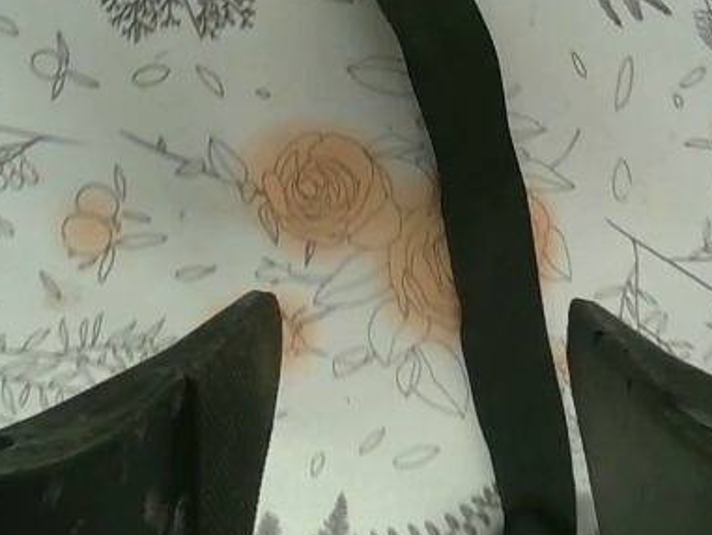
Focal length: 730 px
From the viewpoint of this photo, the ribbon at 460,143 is 17.1 cm away.
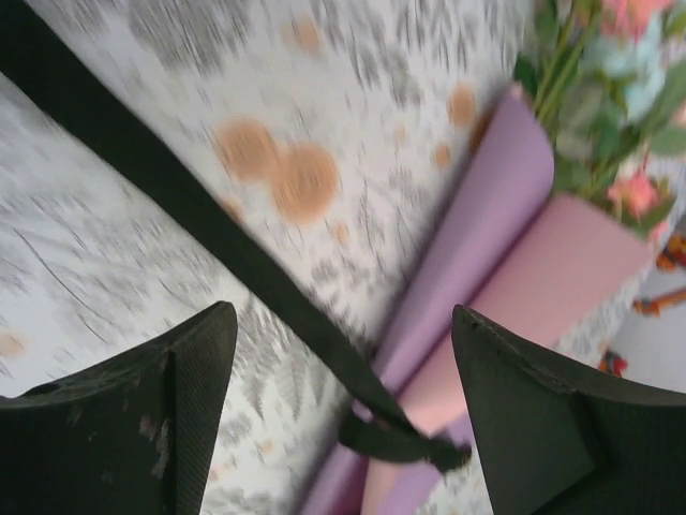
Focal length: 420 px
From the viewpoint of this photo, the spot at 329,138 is 24.8 cm away.
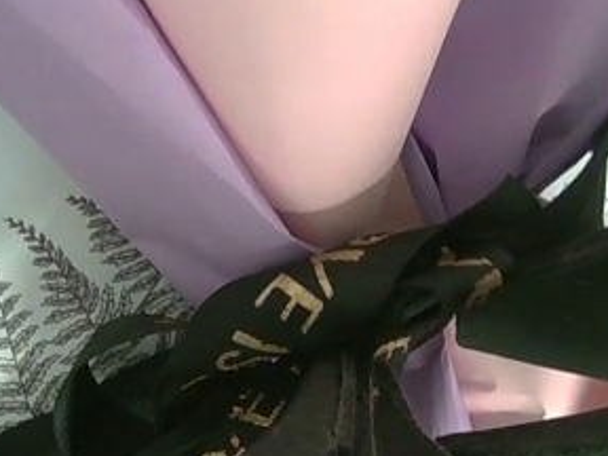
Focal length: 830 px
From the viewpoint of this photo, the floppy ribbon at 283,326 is 13.7 cm away.
